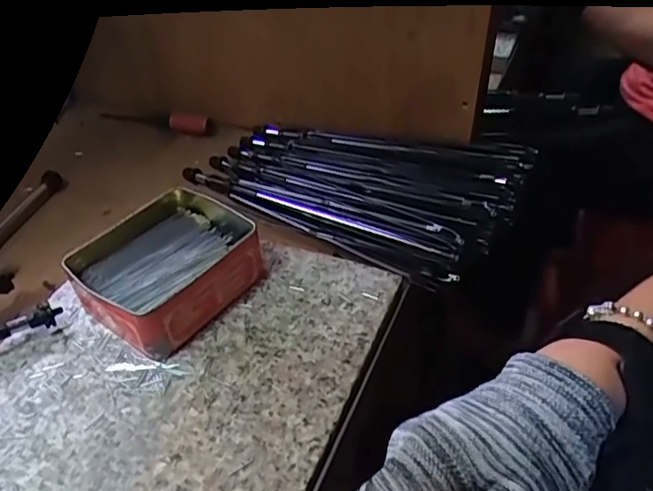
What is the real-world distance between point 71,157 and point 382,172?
0.365 metres

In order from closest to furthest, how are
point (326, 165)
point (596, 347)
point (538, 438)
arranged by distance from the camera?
point (538, 438) → point (596, 347) → point (326, 165)

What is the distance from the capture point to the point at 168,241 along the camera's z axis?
463 millimetres

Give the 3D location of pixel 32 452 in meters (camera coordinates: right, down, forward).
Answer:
(-0.183, 0.129, 0.349)

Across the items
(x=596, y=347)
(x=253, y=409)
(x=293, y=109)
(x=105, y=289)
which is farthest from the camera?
(x=293, y=109)

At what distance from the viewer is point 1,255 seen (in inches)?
21.20

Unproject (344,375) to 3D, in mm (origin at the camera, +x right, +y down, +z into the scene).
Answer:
(12, 89, 382)

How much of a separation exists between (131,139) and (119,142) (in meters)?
0.015

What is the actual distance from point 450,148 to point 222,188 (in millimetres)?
234

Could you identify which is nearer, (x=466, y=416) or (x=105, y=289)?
(x=466, y=416)

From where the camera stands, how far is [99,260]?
440mm

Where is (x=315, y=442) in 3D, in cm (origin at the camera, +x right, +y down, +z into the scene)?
(-0.7, 12.2, 34.6)

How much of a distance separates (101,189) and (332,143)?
0.839 feet

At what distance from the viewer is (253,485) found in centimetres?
32.7

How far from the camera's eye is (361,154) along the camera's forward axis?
1.863 feet

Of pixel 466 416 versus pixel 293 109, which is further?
pixel 293 109

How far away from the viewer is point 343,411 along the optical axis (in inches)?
14.31

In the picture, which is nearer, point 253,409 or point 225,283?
point 253,409

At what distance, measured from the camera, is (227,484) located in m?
0.328

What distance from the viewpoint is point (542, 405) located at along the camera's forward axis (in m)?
0.236

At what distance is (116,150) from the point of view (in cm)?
65.6

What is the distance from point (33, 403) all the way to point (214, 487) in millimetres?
145

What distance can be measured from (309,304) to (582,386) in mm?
226
